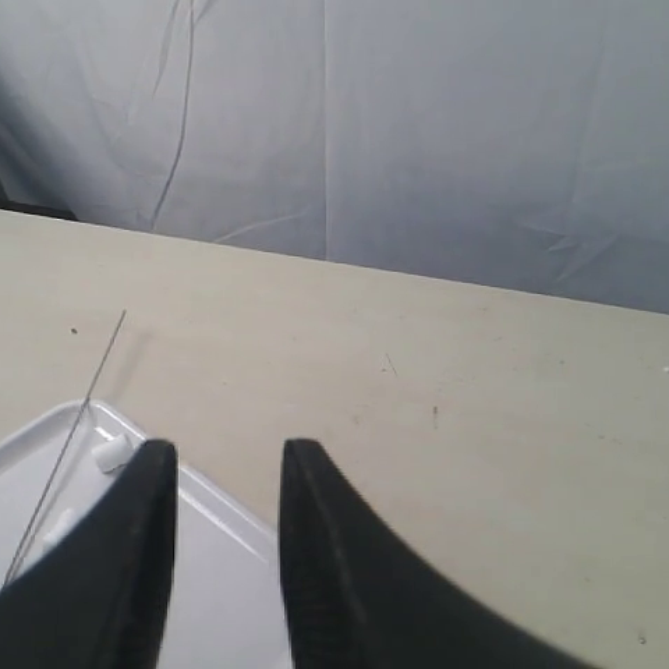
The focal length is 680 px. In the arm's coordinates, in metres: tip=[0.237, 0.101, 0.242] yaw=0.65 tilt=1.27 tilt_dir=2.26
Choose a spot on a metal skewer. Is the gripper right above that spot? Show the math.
Metal skewer: pixel (32, 521)
Going straight down, the gripper lands: below the image
Error right in the image ≈ -0.149 m
Error up in the image ≈ 0.185 m
Image right, in the arm's axes = (cos(yaw), sin(yaw)) = (cos(0.65), sin(0.65)) = (0.796, 0.605)
Image up, in the arm's axes = (-sin(yaw), cos(yaw)) = (-0.605, 0.796)
Move = error right × image right + error up × image up = -0.149 × (0.796, 0.605) + 0.185 × (-0.605, 0.796) = (-0.231, 0.057) m
New position = tip + move = (0.237, 0.101) + (-0.231, 0.057) = (0.006, 0.158) m
Length of the move = √((-0.231)² + 0.057²) = 0.238 m
Lined up (within 0.02 m)? 0.238 ≥ 0.02, so no
